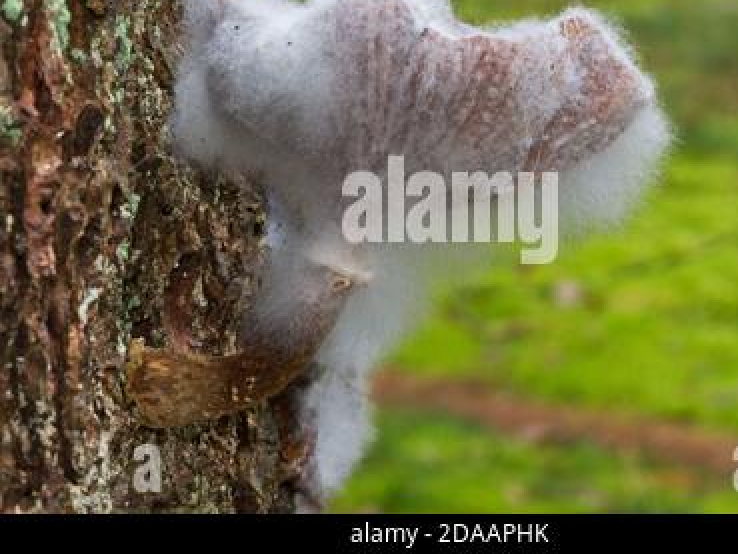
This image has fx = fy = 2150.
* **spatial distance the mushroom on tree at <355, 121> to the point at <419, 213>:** 31 mm
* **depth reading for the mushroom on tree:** 497 mm
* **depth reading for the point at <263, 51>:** 500 mm
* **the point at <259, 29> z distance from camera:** 508 mm
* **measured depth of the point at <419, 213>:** 514 mm
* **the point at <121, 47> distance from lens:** 504 mm
